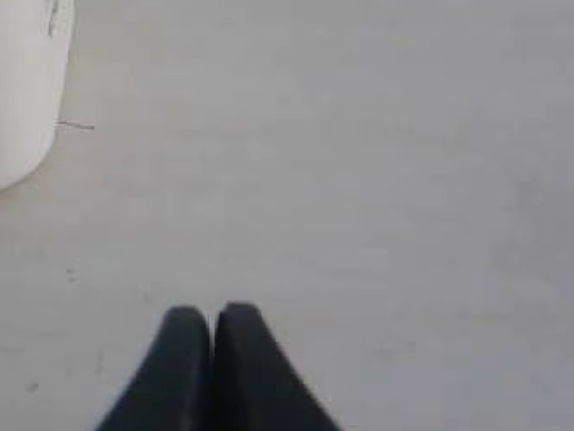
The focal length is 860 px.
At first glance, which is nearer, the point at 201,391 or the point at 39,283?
the point at 201,391

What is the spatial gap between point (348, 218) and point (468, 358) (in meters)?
0.090

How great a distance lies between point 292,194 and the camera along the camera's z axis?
416 millimetres

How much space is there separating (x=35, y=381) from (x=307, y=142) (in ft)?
0.623

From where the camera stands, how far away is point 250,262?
379 mm

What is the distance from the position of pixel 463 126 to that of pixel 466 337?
14.8 centimetres

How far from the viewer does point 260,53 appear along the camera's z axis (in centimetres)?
52.1

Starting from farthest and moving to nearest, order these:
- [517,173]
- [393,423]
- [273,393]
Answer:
1. [517,173]
2. [393,423]
3. [273,393]

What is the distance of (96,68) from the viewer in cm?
50.6

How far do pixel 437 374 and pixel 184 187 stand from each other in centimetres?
15.3

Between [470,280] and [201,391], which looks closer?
[201,391]

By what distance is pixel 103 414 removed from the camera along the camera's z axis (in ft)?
1.040

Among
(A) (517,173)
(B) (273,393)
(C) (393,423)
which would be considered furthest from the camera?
(A) (517,173)

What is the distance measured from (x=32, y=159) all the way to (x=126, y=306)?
0.105 metres

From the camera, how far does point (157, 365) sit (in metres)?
0.098

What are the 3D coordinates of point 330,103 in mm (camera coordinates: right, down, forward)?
(24, -62, 478)

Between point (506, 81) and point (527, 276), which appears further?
point (506, 81)

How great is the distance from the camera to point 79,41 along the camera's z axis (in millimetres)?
533

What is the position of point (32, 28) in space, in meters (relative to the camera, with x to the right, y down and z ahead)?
(-0.116, -0.085, 0.380)

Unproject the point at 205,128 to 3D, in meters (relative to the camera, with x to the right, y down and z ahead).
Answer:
(-0.044, -0.047, 0.458)

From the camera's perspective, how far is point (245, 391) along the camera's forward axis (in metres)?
0.093

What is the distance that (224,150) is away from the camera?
0.443 m

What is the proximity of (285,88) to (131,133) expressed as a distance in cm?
9.5
